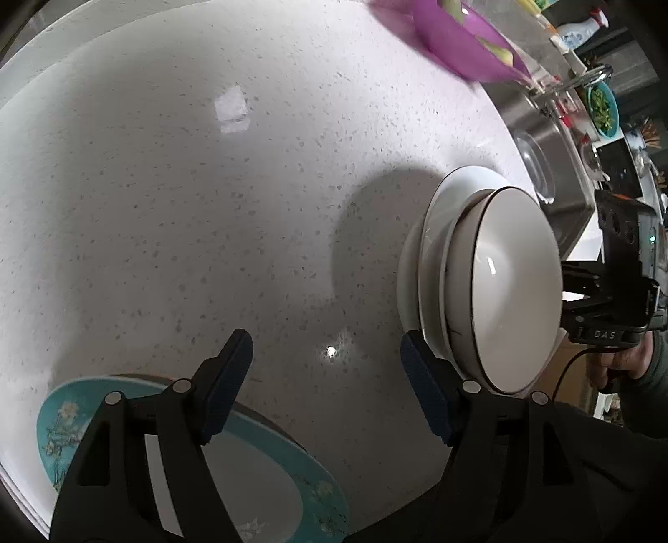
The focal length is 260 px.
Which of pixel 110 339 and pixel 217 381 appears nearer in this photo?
pixel 217 381

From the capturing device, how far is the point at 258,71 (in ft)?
0.606

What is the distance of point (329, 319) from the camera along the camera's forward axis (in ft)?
0.608

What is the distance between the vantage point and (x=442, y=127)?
0.820ft

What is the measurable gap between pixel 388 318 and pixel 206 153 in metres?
0.193

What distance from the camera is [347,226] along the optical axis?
0.197m

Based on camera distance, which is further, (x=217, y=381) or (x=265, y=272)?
(x=265, y=272)

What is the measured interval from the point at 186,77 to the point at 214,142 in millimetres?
92

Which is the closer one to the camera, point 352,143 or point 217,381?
point 217,381

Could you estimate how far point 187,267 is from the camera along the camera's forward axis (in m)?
0.158

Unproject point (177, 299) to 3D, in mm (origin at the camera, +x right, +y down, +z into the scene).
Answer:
(-101, 19, 153)

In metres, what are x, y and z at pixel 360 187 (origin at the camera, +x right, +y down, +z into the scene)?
(0.028, -0.069, 0.204)

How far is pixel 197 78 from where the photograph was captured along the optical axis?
0.544 feet

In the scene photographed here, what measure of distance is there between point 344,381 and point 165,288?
14.7cm

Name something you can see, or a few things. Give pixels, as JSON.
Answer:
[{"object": "purple basin", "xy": [468, 50]}, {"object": "steel sink", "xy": [543, 138]}, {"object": "teal flowered plate", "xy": [63, 422]}]

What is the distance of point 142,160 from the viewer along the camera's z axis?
0.492 ft

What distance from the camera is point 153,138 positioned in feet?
0.502

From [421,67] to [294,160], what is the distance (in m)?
0.261
